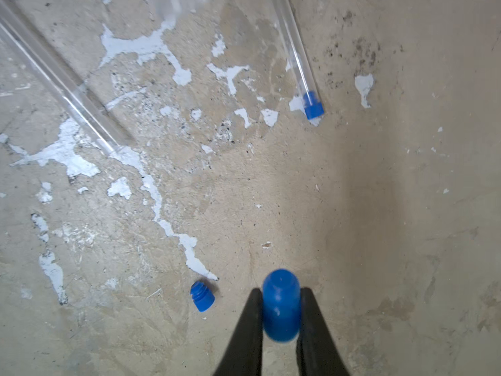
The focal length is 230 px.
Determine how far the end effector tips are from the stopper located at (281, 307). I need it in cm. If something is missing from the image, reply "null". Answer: Around 1.7 cm, I'd say.
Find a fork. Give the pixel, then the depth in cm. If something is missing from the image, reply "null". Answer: null
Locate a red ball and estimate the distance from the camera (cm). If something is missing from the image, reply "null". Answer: null
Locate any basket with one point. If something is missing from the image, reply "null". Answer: null
